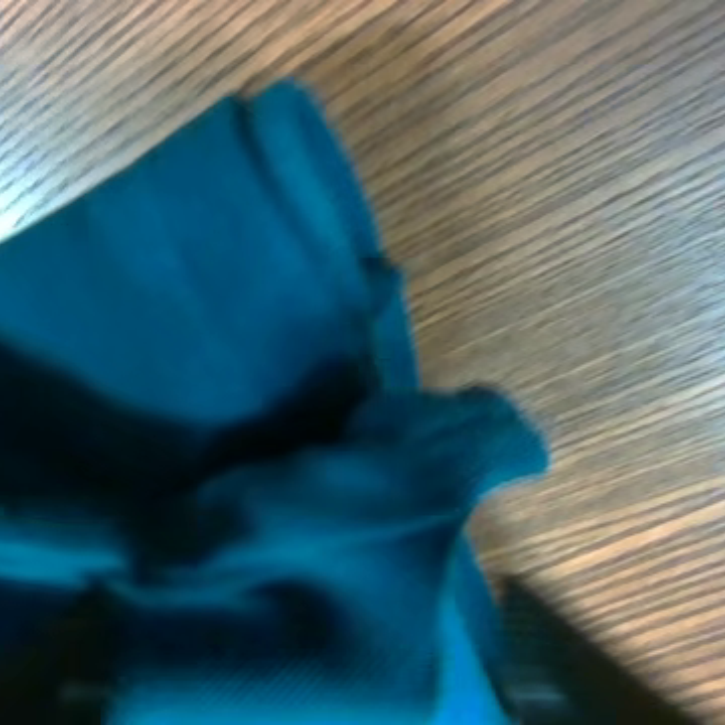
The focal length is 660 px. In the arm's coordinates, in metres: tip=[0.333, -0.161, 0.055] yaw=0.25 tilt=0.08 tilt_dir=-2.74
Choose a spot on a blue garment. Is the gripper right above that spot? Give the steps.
Blue garment: at (131, 421)
Spot straight below the gripper: (340, 418)
Offset right in the picture: about -0.049 m
Offset up in the picture: about -0.006 m
Picture right, in the arm's axes = (cos(yaw), sin(yaw)) = (cos(0.25), sin(0.25)) = (0.969, 0.247)
Picture up, in the arm's axes = (-sin(yaw), cos(yaw)) = (-0.247, 0.969)
Move = offset right * picture right + offset up * picture up = -0.049 * (0.969, 0.247) + (-0.006) * (-0.247, 0.969) = (-0.046, -0.018) m
New position = tip + move = (0.333, -0.161) + (-0.046, -0.018) = (0.287, -0.179) m
Distance to move = sqrt((-0.046)^2 + (-0.018)^2) = 0.049 m
Lined up (within 0.02 m)? 0.049 >= 0.02, so no
